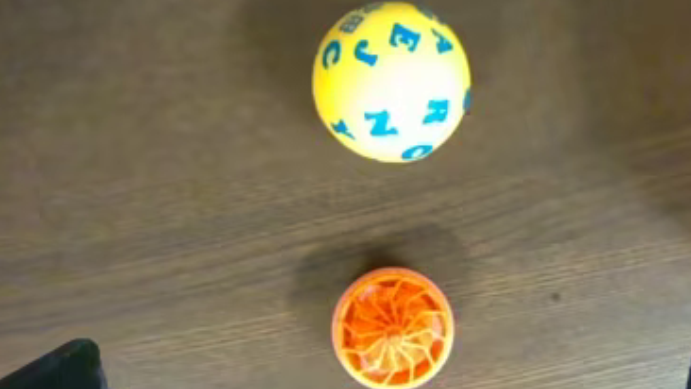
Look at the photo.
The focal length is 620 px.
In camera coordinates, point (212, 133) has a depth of 29.7 cm.
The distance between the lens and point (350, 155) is 29.2 cm.
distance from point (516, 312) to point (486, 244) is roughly 3.5 cm
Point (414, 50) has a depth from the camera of 22.8 cm.
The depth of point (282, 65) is 29.6 cm.
